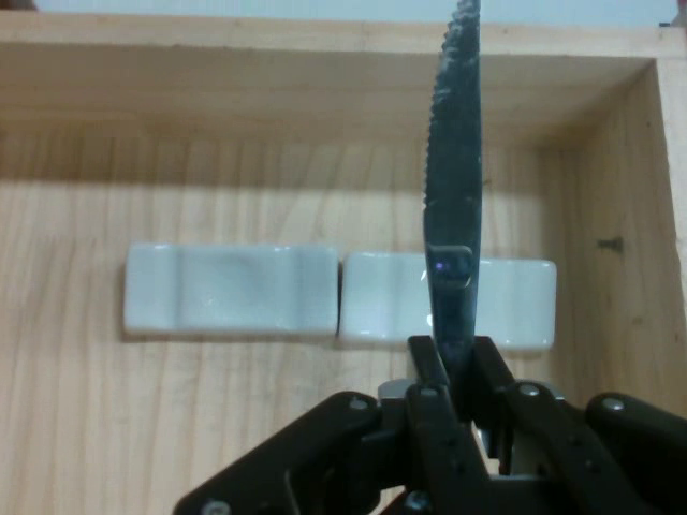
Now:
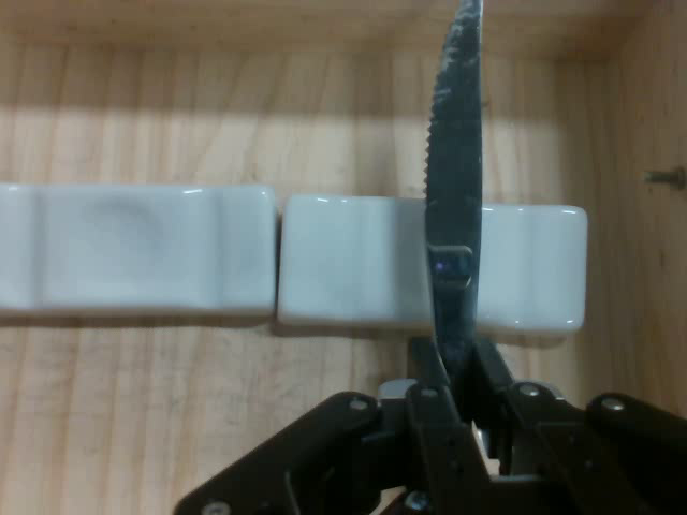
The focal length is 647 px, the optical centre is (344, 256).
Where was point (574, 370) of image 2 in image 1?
[549, 377]
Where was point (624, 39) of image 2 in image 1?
[588, 138]
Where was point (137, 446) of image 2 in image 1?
[243, 425]
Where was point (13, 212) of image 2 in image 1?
[162, 264]
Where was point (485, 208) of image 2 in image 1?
[484, 261]
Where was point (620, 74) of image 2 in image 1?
[586, 163]
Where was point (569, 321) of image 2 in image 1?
[544, 341]
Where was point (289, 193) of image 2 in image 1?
[345, 247]
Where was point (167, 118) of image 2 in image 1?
[260, 193]
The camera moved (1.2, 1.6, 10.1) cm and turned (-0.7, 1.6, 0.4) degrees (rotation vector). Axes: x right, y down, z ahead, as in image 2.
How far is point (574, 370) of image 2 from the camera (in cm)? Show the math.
In image 1: (549, 377)
Lens distortion: small
Without the rotation = (549, 377) rotated by (0.7, -1.6, -0.4) degrees = (530, 367)
Disparity in x = 530 - 574 = -44 px
Pixels from centre = 530 - 344 = 186 px
Depth = (focal length * move right - pixels from centre * move ahead) / disparity = (647 * 1.2 - 186 * 10.1) / (-44) = (776.4 - 1878.6) / (-44) = -1102.2 / (-44) = 25.1 cm
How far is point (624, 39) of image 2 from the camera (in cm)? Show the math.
In image 1: (588, 138)
Lens distortion: small
Without the rotation = (588, 138) rotated by (0.7, -1.6, -0.4) degrees = (567, 129)
Disparity in y = 129 - 39 = 90 px
Pixels from centre = 129 - 256 = -127 px
Depth = (focal length * move down - pixels from centre * move ahead) / disparity = (647 * 1.6 - (-127) * 10.1) / 90 = (1035.2 - (-1282.7)) / 90 = 2317.9 / 90 = 25.8 cm
